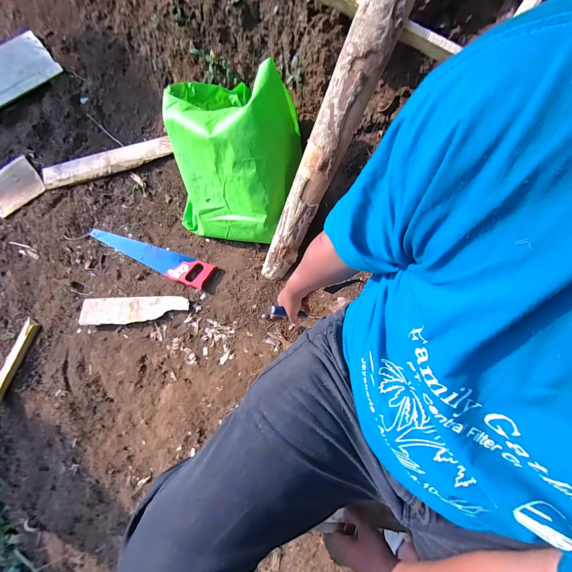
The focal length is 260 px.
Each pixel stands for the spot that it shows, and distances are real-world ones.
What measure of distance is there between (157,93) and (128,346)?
37.62 inches

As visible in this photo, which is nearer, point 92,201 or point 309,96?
point 309,96

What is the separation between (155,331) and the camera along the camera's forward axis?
2.705 ft

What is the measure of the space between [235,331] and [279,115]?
590mm

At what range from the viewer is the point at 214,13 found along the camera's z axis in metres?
0.731

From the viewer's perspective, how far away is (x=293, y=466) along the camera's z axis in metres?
0.329

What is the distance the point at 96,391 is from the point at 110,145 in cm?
93.0

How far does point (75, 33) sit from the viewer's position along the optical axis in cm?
121.0

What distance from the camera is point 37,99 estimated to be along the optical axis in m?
1.131

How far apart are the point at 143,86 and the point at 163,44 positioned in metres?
0.209

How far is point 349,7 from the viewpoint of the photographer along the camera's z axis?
50.6 centimetres

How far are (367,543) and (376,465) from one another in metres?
0.206

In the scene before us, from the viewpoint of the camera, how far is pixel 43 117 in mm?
1091

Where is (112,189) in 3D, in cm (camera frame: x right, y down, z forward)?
(-64.4, -35.6, 97.6)

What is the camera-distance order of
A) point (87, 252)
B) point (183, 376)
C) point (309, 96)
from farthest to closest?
1. point (87, 252)
2. point (183, 376)
3. point (309, 96)

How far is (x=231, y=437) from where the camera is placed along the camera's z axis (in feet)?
1.143

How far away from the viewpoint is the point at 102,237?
36.59 inches

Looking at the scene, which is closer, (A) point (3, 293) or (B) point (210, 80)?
(B) point (210, 80)

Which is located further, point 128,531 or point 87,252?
point 87,252

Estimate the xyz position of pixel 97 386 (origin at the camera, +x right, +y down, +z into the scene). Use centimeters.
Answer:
(-60.6, 32.2, 84.6)

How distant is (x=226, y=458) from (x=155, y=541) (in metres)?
0.101

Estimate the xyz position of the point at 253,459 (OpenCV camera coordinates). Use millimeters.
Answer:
(-41, 215, 327)

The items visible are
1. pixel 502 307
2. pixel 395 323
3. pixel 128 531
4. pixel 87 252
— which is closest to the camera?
pixel 502 307
